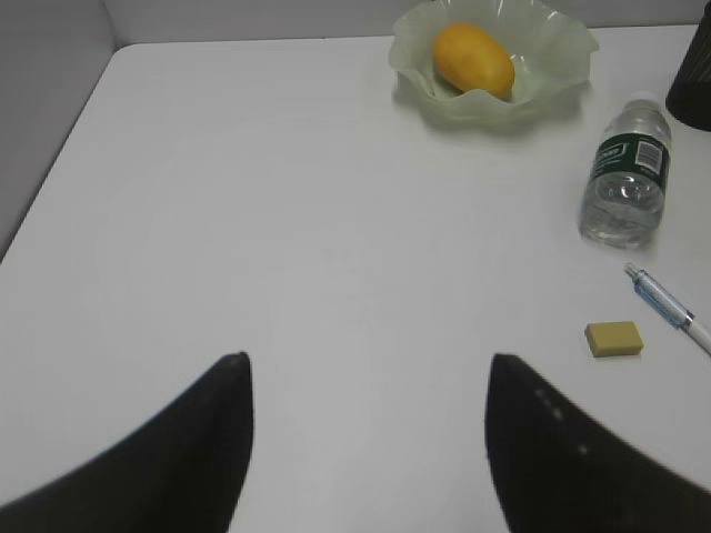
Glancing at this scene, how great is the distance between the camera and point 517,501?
100mm

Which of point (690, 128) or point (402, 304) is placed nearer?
point (402, 304)

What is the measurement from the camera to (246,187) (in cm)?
51.1

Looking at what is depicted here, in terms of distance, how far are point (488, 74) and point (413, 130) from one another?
0.090m

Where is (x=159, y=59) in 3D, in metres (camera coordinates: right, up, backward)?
(-0.237, 0.229, -0.667)

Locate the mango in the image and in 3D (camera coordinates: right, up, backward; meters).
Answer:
(474, 59), at (0.121, 0.191, -0.556)

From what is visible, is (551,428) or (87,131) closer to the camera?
(551,428)

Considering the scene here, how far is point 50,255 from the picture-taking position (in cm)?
46.1

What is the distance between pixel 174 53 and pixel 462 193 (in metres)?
0.410

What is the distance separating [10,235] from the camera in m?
0.481

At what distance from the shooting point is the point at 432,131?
55.6 cm

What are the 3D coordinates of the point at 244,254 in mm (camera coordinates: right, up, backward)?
(-92, -6, -456)

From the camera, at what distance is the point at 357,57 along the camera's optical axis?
0.655 meters

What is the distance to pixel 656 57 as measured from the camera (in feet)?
2.078

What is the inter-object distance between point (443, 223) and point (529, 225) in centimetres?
7.2

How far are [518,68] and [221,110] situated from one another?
1.102 ft

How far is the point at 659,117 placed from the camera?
477 millimetres

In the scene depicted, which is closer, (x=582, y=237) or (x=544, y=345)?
(x=544, y=345)
